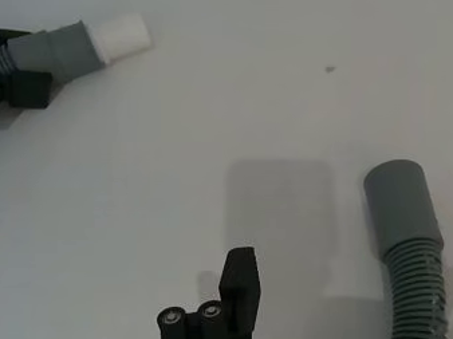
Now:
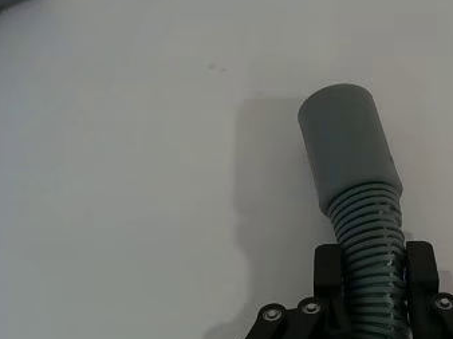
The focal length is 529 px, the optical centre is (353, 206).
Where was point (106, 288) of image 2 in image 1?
[148, 316]
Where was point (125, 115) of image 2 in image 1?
[171, 174]
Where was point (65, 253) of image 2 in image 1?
[115, 285]
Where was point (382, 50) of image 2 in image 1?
[384, 135]
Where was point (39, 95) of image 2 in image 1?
[101, 152]
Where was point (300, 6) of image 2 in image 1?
[320, 94]
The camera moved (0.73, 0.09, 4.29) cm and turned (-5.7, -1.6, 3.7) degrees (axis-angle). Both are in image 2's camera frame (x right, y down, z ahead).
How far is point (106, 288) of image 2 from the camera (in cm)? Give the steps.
In image 1: (148, 316)
Lens distortion: small
Without the rotation = (148, 316) rotated by (5.7, 1.6, -3.7) degrees = (174, 273)
Shift in x = 174 - 106 = 68 px
Pixels from centre = 174 - 353 = -179 px
Depth = (focal length * move right - pixels from centre * move ahead) / shift = (529 * 0.73 - (-179) * 4.29) / 68 = (386.17 - (-767.91)) / 68 = 1154.08 / 68 = 17.0 cm
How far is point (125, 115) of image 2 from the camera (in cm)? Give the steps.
In image 1: (171, 174)
Lens distortion: small
Without the rotation = (171, 174) rotated by (5.7, 1.6, -3.7) degrees = (182, 133)
Shift in x = 182 - 125 = 57 px
Pixels from centre = 182 - 353 = -171 px
Depth = (focal length * move right - pixels from centre * move ahead) / shift = (529 * 0.73 - (-171) * 4.29) / 57 = (386.17 - (-733.59)) / 57 = 1119.76 / 57 = 19.6 cm
